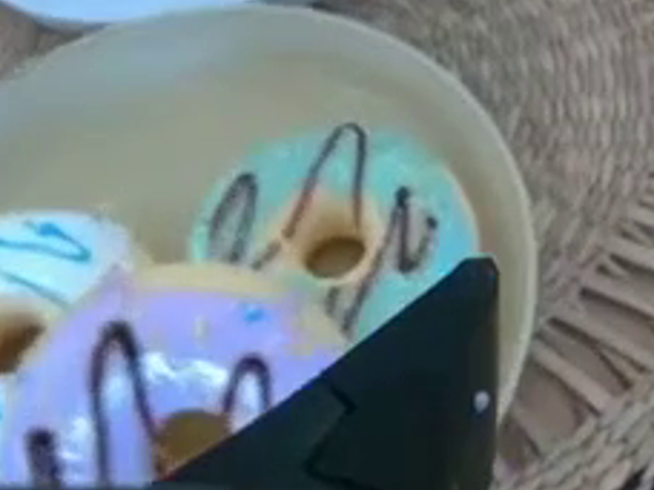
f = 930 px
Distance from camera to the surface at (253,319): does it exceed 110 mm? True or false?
true
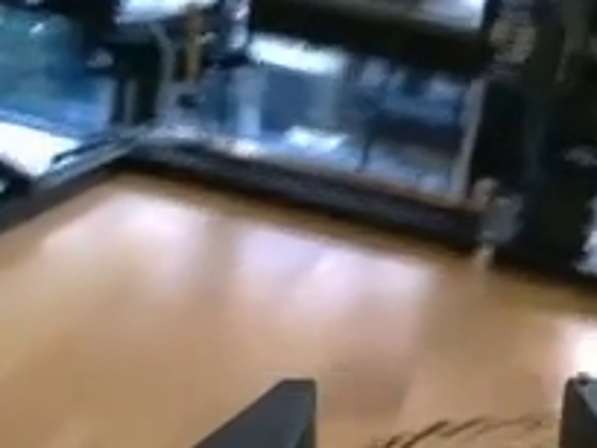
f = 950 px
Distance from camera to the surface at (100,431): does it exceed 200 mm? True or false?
true
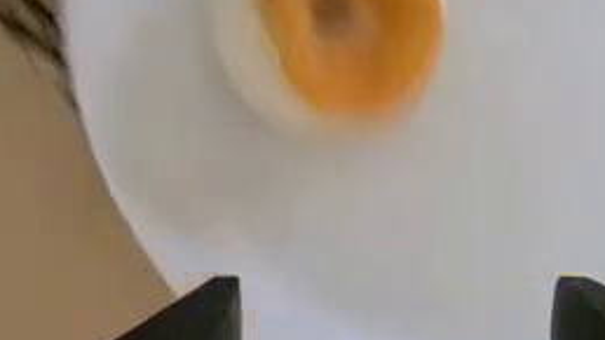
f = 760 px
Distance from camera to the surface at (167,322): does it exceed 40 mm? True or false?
true
